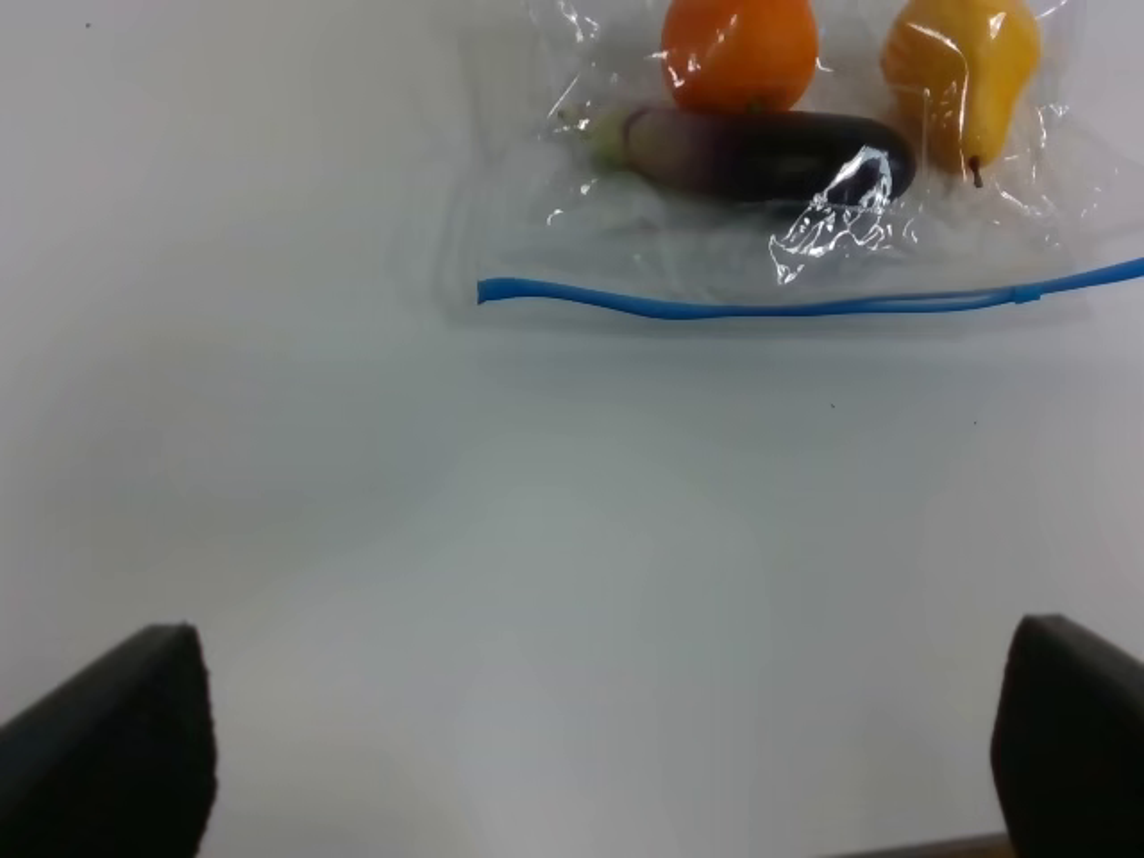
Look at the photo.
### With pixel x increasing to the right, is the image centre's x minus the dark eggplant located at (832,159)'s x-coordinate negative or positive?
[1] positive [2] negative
[2] negative

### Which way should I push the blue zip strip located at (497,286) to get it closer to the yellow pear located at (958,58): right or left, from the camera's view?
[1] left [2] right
[2] right

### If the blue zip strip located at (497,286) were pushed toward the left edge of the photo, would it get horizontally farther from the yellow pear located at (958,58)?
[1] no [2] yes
[2] yes

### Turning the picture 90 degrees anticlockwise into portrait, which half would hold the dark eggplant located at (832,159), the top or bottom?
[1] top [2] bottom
[1] top

